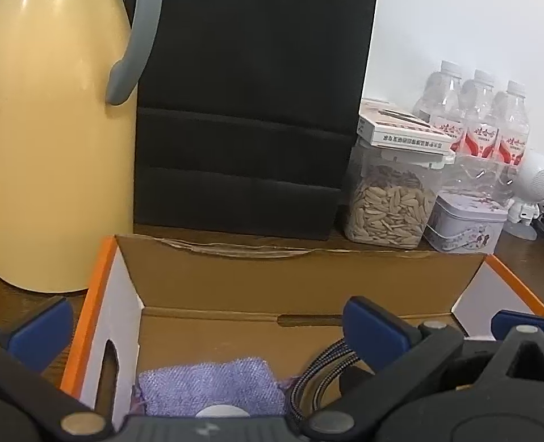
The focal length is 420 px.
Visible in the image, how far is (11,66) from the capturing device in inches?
9.32

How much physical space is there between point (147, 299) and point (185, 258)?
0.048 metres

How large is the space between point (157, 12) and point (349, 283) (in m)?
0.247

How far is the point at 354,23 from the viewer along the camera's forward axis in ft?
1.279

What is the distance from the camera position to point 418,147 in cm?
41.9

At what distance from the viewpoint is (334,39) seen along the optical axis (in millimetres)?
398

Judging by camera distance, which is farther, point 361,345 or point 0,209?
point 0,209

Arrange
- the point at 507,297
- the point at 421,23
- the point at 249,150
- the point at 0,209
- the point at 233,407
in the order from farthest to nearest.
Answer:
the point at 421,23 > the point at 249,150 > the point at 507,297 > the point at 0,209 > the point at 233,407

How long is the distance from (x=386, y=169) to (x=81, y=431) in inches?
17.41

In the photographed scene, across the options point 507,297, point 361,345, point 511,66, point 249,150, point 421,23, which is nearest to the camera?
point 361,345

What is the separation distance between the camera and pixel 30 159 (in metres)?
0.265

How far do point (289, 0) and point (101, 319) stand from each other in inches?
13.34

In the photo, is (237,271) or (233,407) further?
(237,271)

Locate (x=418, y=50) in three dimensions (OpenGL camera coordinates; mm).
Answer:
(210, 229, -530)

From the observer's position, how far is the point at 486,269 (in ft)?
1.166

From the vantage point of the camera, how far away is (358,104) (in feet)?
1.400

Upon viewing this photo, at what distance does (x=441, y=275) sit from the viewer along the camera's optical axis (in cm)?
35.5

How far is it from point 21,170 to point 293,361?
0.804 ft

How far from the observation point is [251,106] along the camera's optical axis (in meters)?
0.424

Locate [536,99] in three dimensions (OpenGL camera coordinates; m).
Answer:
(0.447, 0.189, -0.585)

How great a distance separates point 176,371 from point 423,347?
203mm

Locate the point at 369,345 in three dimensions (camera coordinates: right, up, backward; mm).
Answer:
(31, -38, -125)

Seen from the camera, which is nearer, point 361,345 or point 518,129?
point 361,345
